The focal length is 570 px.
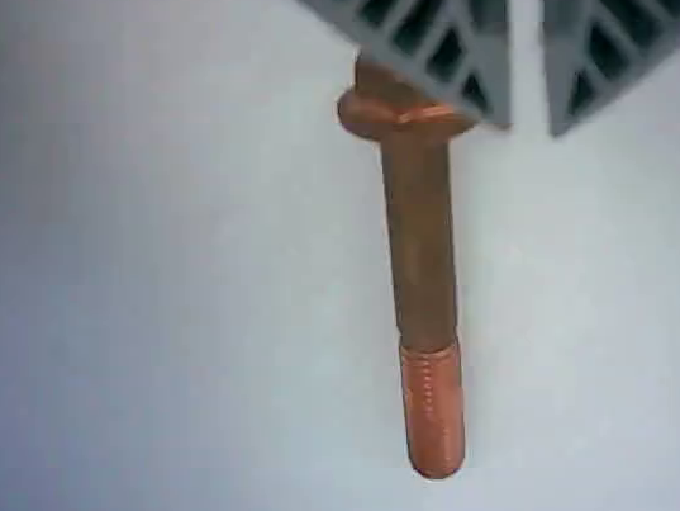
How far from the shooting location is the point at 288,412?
0.160 metres

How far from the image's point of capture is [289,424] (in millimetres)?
159

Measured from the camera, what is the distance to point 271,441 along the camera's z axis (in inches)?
6.21

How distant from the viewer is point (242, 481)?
0.154 metres

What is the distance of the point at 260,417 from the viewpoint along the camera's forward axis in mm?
160

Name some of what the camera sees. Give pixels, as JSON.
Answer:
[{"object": "copper bolt", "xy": [422, 308]}]

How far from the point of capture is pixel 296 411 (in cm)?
16.0

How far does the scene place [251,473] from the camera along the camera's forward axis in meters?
0.155

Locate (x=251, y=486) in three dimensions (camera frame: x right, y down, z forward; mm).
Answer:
(-23, 60, 154)

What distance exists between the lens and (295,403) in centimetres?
16.1
